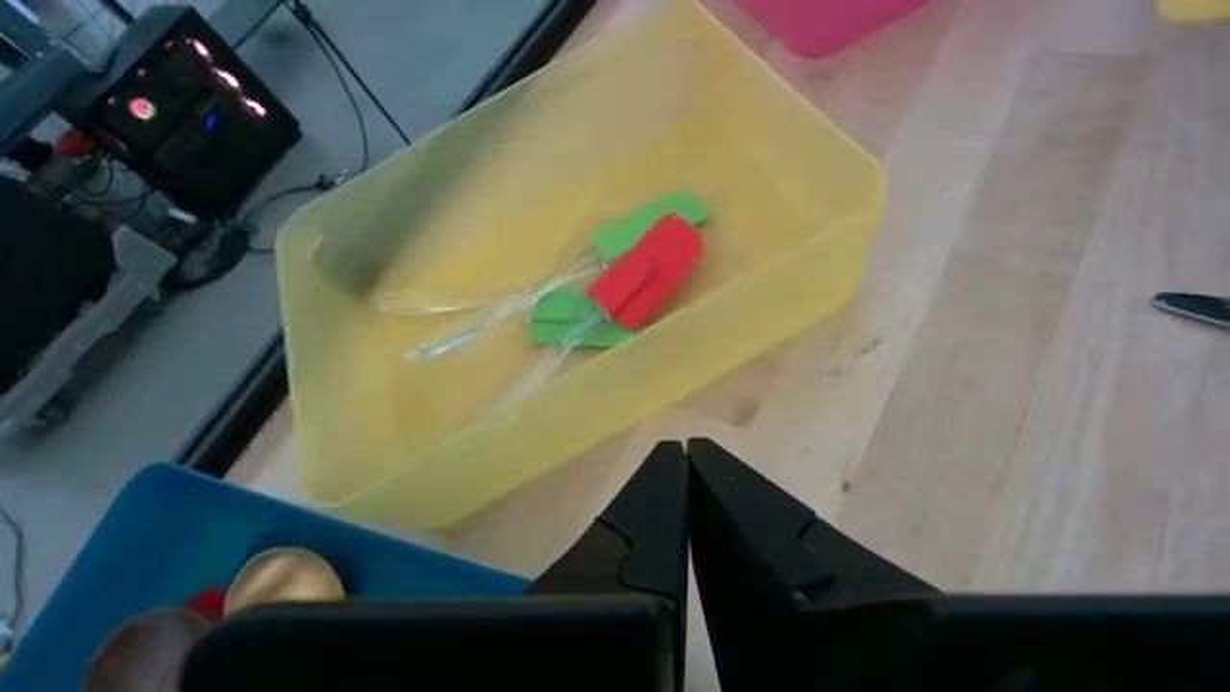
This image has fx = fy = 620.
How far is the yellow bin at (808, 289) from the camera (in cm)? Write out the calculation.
Actual size ≈ 25.3 cm
Edge pixels: (294, 409), (821, 115)
Size in the image = √((821 − 294)² + (409 − 115)²) = 603 px
Distance from the camera = focal length × actual size ÷ size in the image = 620 × 25.3 ÷ 603 = 26.0 cm
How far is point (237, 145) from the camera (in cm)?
224.0
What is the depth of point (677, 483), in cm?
8.6
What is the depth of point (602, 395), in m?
0.25
